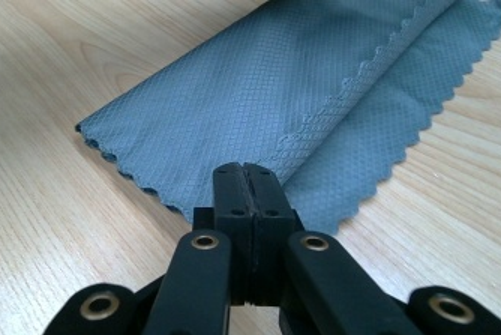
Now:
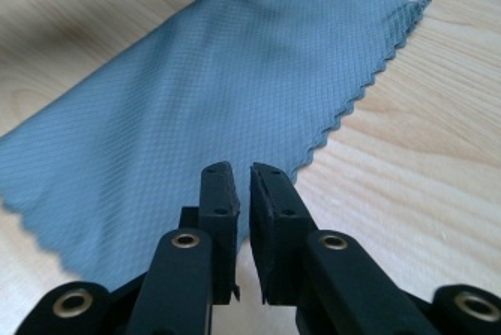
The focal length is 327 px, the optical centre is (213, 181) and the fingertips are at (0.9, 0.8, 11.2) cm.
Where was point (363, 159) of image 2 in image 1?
[472, 142]
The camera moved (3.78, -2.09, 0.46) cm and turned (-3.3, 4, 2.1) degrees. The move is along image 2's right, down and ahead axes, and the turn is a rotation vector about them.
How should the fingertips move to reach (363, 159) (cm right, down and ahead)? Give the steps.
Match in image 1: (472, 142)
Lens distortion: small
With the camera's turn undone = (472, 142) rotated by (3.3, -4, -2.1) degrees = (437, 116)
Disparity in x = 437 - 363 = 74 px
Pixels from centre = 437 - 213 = 224 px
Depth = (focal length * move right - pixels from centre * move ahead) / disparity = (327 * 3.78 - 224 * 0.46) / 74 = (1236.06 - 103.04) / 74 = 1133.02 / 74 = 15.3 cm
Right of the camera = (x - centre x) * depth / focal length = (363 - 213) * 15.3 / 327 = 7.0 cm
Down from the camera = (y - centre y) * depth / focal length = (159 - 181) * 15.3 / 327 = -1.0 cm
Offset = (right, down, depth) - fingertips = (7.0, -1.0, 15.3) - (0.9, 0.8, 11.2) = (6.1, -1.8, 4.1) cm
Between the fingers? no
